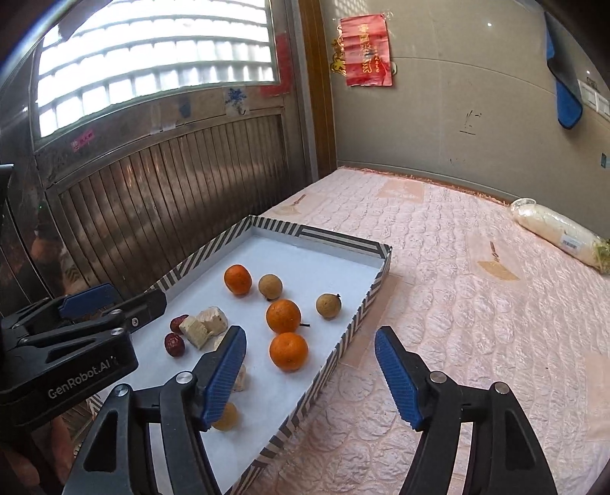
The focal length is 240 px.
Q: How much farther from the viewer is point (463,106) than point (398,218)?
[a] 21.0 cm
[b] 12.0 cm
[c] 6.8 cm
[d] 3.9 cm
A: c
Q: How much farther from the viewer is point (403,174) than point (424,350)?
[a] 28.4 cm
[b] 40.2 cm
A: b
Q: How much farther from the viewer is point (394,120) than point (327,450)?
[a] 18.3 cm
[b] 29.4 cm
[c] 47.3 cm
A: c
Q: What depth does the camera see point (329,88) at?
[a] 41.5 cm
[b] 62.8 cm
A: b
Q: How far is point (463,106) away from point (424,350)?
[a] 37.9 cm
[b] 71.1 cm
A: b
